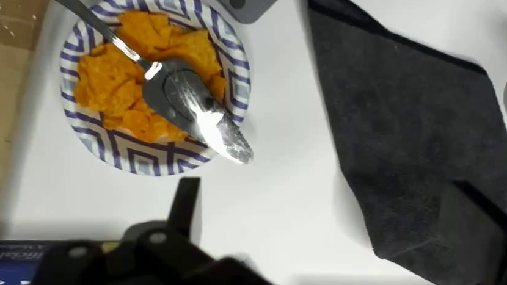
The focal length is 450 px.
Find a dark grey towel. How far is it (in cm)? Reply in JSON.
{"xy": [419, 133], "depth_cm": 40.3}
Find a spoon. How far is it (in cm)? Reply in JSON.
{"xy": [178, 96], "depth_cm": 35.7}
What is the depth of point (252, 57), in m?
0.385
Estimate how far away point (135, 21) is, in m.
0.344
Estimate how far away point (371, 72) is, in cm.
38.7
